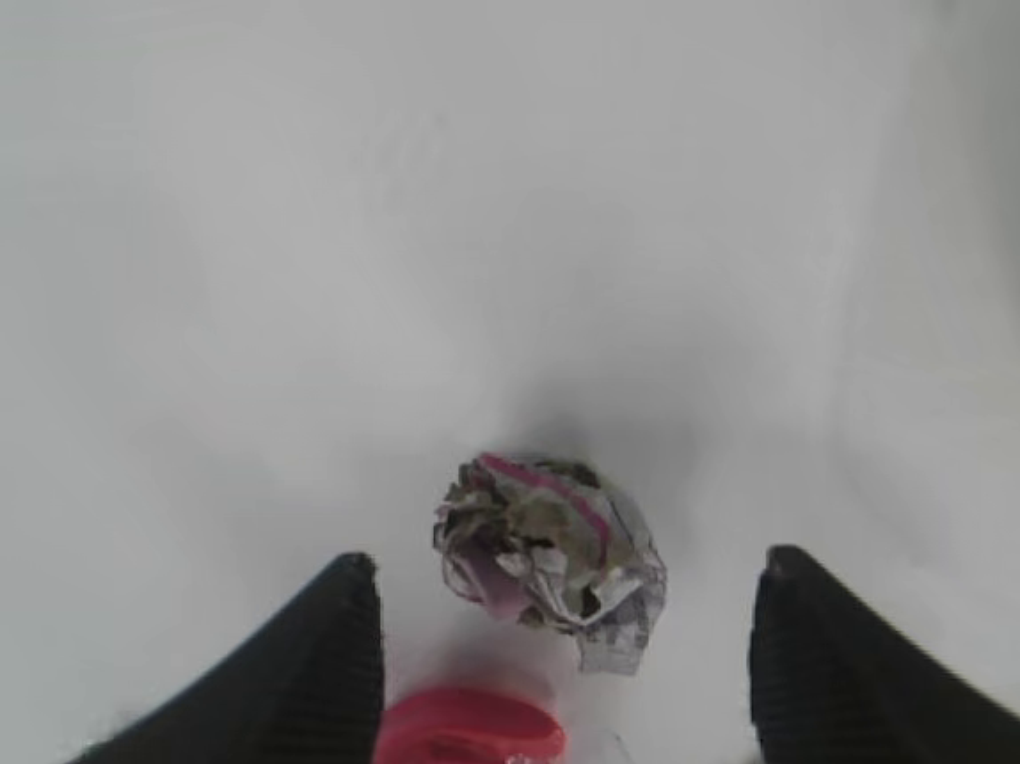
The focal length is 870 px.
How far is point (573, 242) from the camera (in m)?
0.174
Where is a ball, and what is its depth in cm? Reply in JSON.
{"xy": [553, 560], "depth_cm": 15.4}
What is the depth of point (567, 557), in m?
0.148
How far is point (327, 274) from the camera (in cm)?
17.2
